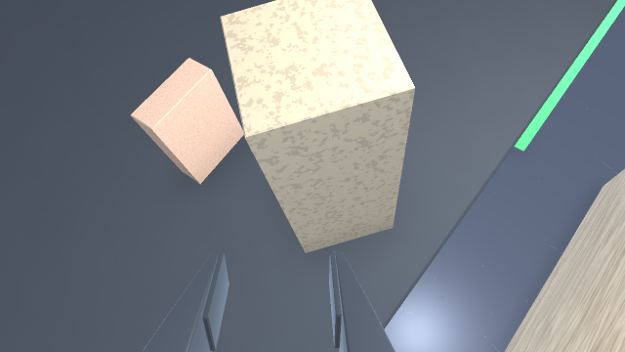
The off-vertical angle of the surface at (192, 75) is 90 deg.
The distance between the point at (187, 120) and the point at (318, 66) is 20 centimetres.
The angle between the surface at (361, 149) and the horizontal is 90 deg.
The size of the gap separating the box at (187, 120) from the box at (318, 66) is 7 centimetres.
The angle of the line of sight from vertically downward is 28 deg.
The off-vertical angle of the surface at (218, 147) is 0 deg.
